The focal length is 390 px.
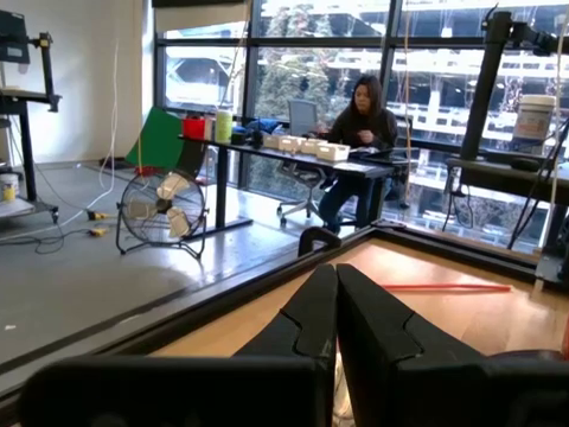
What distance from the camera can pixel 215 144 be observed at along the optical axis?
2720 millimetres

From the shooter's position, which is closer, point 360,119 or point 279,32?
point 360,119

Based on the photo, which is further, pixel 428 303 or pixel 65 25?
pixel 65 25

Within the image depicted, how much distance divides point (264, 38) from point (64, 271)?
10.101ft

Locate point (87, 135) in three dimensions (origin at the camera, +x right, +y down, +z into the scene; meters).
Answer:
(-2.379, -0.937, 4.664)

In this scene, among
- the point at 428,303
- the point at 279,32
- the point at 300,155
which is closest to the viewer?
the point at 428,303

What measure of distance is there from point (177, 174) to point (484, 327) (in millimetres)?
2707

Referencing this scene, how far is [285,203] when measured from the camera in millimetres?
3777

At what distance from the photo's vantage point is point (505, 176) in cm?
103.7

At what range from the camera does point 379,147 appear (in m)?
2.75

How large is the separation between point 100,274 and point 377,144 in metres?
2.05

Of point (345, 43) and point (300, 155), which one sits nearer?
point (300, 155)

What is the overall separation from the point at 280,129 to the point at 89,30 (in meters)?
2.81

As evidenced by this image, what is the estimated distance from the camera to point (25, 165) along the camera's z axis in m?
3.39

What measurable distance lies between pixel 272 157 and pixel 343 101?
160.6 centimetres

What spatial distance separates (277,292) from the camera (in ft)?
1.80

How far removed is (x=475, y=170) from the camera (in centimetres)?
109.3

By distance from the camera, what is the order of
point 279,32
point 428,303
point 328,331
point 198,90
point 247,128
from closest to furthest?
point 328,331, point 428,303, point 247,128, point 279,32, point 198,90

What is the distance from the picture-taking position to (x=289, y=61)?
158.53 inches

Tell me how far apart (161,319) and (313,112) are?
10.792 feet

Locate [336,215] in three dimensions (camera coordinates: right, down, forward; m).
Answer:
(0.389, 0.013, 2.884)

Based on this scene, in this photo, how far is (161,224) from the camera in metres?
2.84

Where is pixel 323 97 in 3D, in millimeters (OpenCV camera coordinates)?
(389, -1164, 3859)
